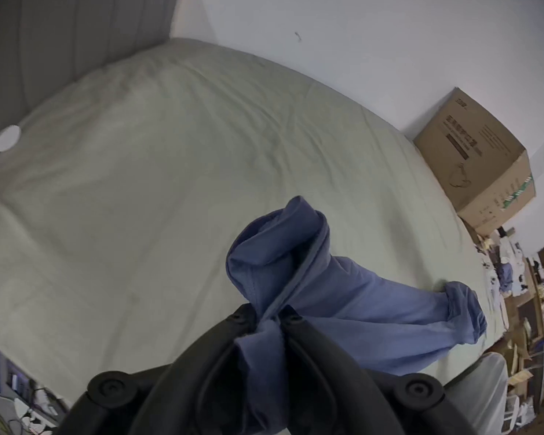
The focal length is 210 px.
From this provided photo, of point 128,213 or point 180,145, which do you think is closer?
point 128,213

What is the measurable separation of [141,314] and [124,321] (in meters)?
0.020

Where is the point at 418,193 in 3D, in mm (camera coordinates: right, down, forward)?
(490, -80, 585)

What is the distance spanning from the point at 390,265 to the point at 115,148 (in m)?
0.488

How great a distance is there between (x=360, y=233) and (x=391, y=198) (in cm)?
20.6

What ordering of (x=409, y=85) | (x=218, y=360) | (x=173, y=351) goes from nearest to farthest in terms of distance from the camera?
(x=218, y=360), (x=173, y=351), (x=409, y=85)

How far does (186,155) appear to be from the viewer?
28.6 cm

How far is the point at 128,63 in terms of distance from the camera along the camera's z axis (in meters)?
0.400

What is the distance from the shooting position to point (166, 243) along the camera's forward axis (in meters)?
0.207

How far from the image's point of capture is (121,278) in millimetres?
166

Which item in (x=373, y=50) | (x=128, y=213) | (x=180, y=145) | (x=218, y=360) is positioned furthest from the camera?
(x=373, y=50)

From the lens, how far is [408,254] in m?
0.371

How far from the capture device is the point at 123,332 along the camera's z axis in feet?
0.458

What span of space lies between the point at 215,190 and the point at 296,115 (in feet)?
1.189

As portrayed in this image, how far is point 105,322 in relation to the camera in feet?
0.447

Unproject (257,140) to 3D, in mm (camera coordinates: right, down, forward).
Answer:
(-26, -142, 370)

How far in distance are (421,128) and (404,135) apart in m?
0.131

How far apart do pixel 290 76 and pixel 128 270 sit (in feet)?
2.942

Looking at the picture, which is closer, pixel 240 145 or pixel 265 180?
pixel 265 180

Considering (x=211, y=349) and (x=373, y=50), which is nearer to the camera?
(x=211, y=349)

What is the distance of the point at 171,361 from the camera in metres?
0.144

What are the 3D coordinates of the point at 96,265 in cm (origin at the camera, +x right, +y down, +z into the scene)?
(-17.8, 4.9, 15.9)

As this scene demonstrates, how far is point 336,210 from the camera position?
0.346 metres
